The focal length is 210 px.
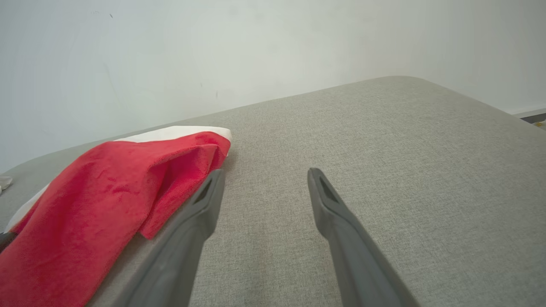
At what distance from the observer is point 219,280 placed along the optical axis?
0.541ft

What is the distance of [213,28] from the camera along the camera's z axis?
525 millimetres

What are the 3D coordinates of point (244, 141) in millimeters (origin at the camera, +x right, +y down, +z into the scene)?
(-45, -43, 308)

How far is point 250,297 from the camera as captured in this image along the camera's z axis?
0.15m

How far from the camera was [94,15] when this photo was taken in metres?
0.49

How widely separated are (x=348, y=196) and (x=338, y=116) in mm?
166

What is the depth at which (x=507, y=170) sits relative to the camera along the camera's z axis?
0.625ft

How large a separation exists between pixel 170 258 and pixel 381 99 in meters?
0.39

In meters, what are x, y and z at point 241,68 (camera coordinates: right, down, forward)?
(-0.095, -0.288, 0.583)

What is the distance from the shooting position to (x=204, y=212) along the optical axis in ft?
0.27

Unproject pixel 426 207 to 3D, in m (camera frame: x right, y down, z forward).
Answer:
(0.133, 0.034, 0.180)

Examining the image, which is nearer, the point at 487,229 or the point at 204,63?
the point at 487,229

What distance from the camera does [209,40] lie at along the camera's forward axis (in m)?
0.54

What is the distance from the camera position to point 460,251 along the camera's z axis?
5.87 inches

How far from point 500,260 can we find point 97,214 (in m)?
0.32

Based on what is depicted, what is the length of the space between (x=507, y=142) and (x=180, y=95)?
0.70 meters

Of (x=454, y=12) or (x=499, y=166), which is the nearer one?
(x=499, y=166)

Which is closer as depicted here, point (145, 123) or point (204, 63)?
point (204, 63)

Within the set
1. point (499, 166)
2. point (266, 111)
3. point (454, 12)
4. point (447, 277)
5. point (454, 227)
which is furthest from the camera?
point (454, 12)

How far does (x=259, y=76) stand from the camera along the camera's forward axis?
599mm

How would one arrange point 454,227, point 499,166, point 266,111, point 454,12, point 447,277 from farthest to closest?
point 454,12
point 266,111
point 499,166
point 454,227
point 447,277

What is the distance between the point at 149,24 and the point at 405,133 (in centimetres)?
63.3

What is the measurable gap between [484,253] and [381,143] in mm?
145
